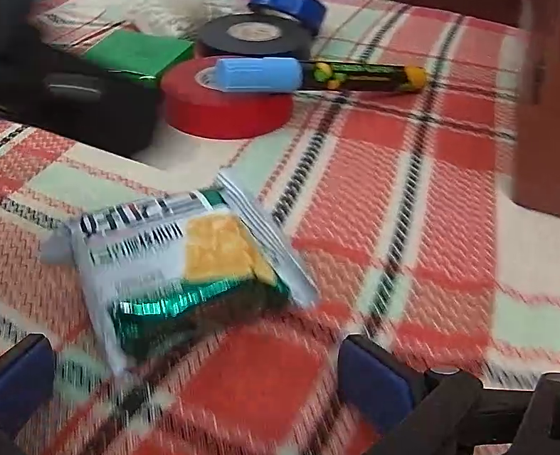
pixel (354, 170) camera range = 0.233 m
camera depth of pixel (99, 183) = 0.218 m
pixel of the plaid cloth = (403, 181)
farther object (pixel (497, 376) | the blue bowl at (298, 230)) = not found
